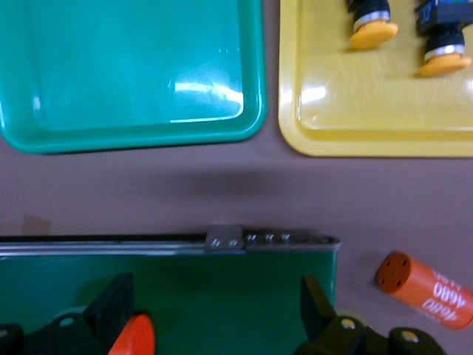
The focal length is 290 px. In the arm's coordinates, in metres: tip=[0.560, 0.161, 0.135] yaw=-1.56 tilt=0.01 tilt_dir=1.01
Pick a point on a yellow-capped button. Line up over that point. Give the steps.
Yellow-capped button: at (373, 33)
Going straight down, the gripper lands at: (227, 229)
Error right in the picture ≈ 0.132 m
Error up in the picture ≈ 0.175 m
Picture right, in the arm's axes = (cos(yaw), sin(yaw)) = (cos(-1.56), sin(-1.56)) = (0.011, -1.000)
Picture up, in the arm's axes = (-sin(yaw), cos(yaw)) = (1.000, 0.011)
Move = error right * picture right + error up * picture up = 0.132 * (0.011, -1.000) + 0.175 * (1.000, 0.011) = (0.176, -0.130) m
Goal = tip + move = (0.560, 0.161) + (0.176, -0.130) = (0.736, 0.031) m
Length of the move = sqrt(0.176^2 + (-0.130)^2) = 0.219 m
Lined up before moving (within 0.02 m)? 0.219 >= 0.02, so no
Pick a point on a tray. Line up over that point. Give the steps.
Tray: at (106, 74)
Going straight down, the gripper lands at: (227, 229)
Error right in the picture ≈ -0.119 m
Error up in the picture ≈ 0.151 m
Picture right, in the arm's axes = (cos(yaw), sin(yaw)) = (cos(-1.56), sin(-1.56)) = (0.011, -1.000)
Picture up, in the arm's axes = (-sin(yaw), cos(yaw)) = (1.000, 0.011)
Move = error right * picture right + error up * picture up = -0.119 * (0.011, -1.000) + 0.151 * (1.000, 0.011) = (0.150, 0.121) m
Goal = tip + move = (0.560, 0.161) + (0.150, 0.121) = (0.710, 0.282) m
Length of the move = sqrt(0.150^2 + 0.121^2) = 0.193 m
Lined up before moving (within 0.02 m)? 0.193 >= 0.02, so no
